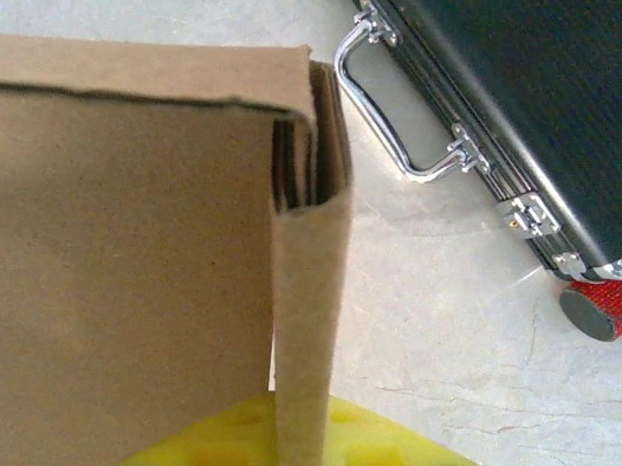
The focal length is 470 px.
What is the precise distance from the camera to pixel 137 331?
0.10m

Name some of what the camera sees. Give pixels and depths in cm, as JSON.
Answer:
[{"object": "shiny silver handle", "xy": [376, 120], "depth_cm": 29.4}, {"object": "case", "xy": [527, 66], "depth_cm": 24.9}]

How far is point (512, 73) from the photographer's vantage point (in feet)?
0.81

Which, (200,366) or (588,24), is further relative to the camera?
(588,24)

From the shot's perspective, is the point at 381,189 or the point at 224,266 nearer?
the point at 224,266

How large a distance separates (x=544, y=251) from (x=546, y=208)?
39 millimetres

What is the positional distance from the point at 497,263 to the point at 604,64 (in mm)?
124

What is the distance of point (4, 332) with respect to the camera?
9.9 centimetres

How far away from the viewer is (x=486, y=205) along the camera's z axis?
1.008 ft

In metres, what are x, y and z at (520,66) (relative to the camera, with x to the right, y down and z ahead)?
(0.109, -0.086, 0.248)

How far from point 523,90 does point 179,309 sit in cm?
22.4

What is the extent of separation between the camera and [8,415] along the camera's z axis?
0.11 m

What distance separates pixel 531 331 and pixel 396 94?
17.5 centimetres

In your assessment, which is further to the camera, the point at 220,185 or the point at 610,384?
the point at 610,384

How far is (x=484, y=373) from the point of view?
0.965 ft

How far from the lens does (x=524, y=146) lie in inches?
9.81

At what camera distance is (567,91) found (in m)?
0.25

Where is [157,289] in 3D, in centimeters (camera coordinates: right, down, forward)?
(-3.1, 1.1, 9.2)
